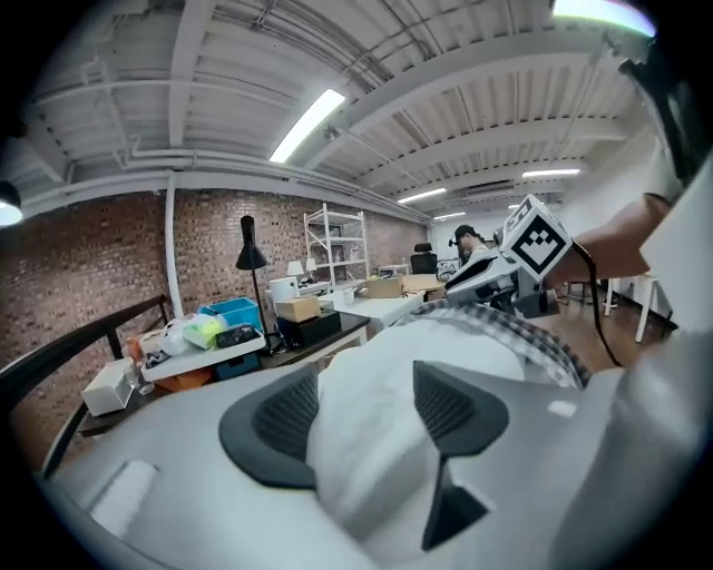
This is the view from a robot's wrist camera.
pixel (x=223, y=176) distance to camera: 1.87 metres
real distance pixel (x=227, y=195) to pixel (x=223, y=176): 0.31 metres
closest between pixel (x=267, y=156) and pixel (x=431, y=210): pixel (x=267, y=156)
